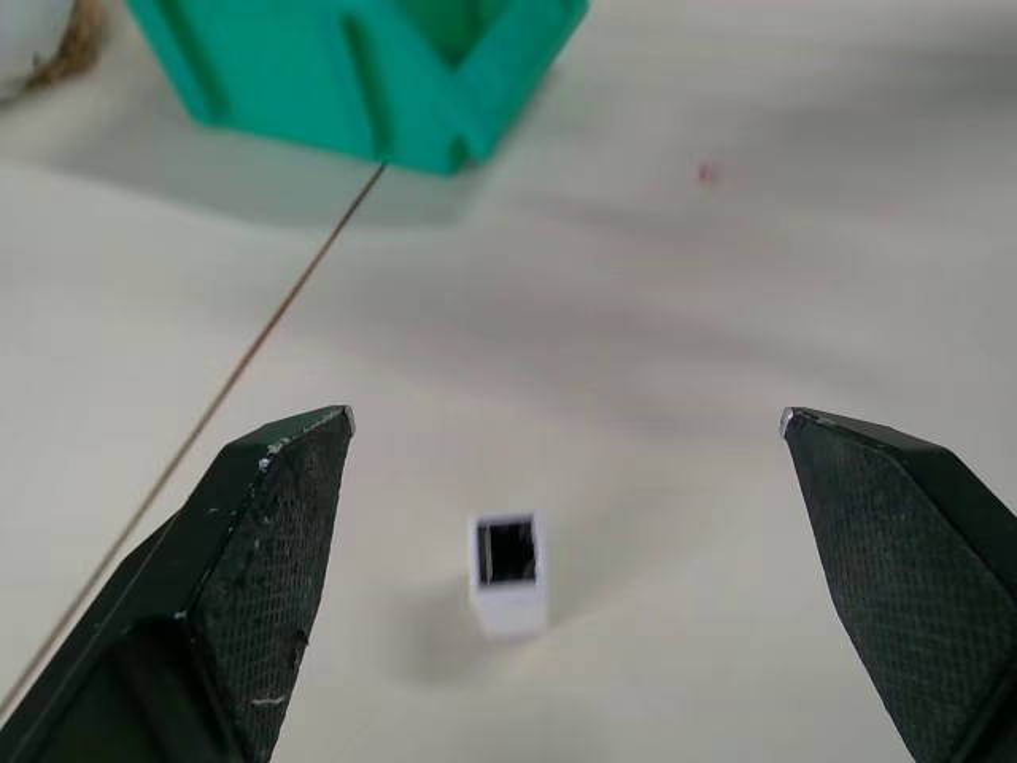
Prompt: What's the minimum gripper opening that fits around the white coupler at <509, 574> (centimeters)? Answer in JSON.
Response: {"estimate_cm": 1.6}

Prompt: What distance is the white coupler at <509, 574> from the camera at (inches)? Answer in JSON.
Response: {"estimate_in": 5.6}

